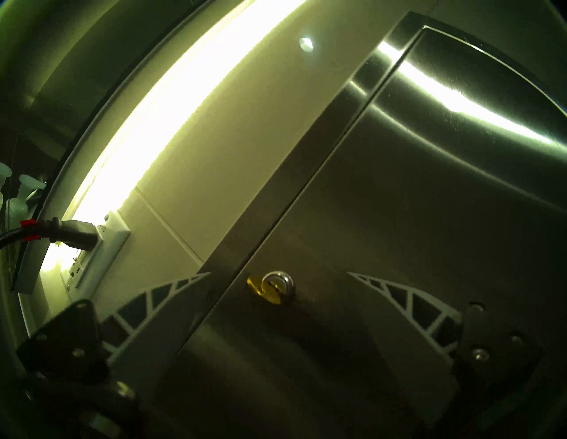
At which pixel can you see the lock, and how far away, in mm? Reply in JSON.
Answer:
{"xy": [280, 283], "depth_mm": 128}

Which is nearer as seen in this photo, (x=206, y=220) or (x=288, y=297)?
(x=288, y=297)

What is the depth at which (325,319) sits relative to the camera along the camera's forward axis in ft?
0.388

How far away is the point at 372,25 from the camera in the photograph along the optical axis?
0.171 meters

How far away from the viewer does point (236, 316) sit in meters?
0.134

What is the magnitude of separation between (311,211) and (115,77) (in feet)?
0.668

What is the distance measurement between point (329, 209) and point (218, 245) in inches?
3.15

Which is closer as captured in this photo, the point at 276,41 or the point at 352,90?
the point at 352,90

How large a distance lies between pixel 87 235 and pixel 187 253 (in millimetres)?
113

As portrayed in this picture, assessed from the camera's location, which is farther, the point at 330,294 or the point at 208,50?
the point at 208,50

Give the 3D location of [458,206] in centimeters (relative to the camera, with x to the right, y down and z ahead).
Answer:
(10.3, -0.6, 11.2)

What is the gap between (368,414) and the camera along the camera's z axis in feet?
0.320

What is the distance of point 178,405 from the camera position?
0.128 meters

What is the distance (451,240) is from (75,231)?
0.956 feet

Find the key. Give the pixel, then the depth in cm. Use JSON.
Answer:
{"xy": [263, 289], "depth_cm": 12.9}

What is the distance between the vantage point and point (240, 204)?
0.524 ft

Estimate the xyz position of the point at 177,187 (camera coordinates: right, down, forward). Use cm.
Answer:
(-8.9, -2.7, 18.4)

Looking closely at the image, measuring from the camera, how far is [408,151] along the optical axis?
12.8 centimetres

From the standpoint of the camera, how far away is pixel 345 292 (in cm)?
11.9
